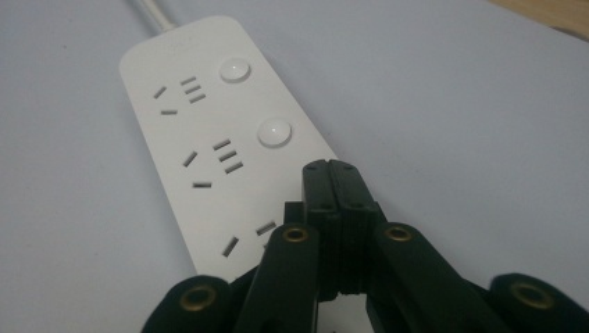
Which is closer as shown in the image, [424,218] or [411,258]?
[411,258]

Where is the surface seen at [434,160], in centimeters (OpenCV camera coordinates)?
(7.2, -0.4, 15.4)

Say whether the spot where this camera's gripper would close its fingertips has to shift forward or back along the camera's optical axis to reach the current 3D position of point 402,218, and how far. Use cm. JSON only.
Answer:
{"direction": "forward", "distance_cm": 2.9}

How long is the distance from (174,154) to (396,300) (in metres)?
0.10

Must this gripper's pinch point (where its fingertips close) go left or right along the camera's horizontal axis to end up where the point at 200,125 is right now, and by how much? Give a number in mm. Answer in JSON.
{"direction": "left", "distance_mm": 49}

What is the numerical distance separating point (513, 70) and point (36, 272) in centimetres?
27.3

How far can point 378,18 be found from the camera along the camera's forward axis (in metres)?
0.20

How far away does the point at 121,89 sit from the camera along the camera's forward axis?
0.18 m

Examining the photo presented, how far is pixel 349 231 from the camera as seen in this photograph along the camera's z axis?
0.08 m

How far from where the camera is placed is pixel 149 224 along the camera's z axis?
0.14 metres

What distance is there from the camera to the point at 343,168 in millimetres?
97

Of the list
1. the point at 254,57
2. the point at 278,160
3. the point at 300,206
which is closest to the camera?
the point at 300,206

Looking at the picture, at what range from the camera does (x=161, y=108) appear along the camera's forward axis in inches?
5.29

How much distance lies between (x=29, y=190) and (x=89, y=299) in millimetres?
70

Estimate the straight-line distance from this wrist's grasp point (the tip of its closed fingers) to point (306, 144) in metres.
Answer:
0.02

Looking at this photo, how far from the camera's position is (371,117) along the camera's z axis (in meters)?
0.17

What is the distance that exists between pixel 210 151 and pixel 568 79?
206 millimetres

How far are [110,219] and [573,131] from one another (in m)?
0.24

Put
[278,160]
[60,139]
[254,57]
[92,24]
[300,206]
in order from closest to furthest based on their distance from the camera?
[300,206]
[278,160]
[254,57]
[60,139]
[92,24]

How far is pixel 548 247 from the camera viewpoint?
133 millimetres

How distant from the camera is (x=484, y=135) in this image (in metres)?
0.16

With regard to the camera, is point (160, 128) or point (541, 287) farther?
point (160, 128)

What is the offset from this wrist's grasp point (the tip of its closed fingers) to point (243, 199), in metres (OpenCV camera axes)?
(-0.028, 0.004, 0.002)

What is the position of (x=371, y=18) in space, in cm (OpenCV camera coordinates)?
(5.3, -10.0, 20.2)

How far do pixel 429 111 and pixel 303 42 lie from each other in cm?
9.0

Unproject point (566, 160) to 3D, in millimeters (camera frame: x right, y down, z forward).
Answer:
(138, -4, 152)

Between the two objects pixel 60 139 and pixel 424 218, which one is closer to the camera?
pixel 424 218
